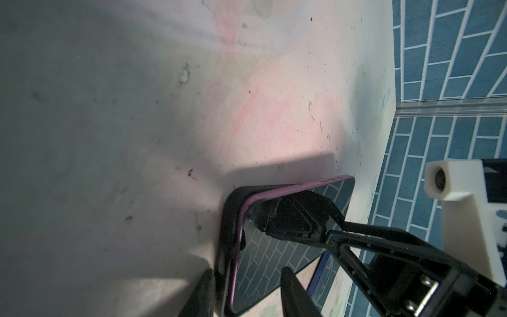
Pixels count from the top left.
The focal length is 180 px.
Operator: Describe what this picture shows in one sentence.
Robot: A black robotic gripper reaches toward a dark, glossy object with a pinkish rim on a stained, pale surface, with a blue tiled wall to the right.
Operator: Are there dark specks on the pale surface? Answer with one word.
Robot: Yes
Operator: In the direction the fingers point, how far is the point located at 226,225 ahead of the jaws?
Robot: 1.1 cm
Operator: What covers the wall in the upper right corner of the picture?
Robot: Blue tiles with pale grout
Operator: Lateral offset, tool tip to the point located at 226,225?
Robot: Left: 1.0 cm
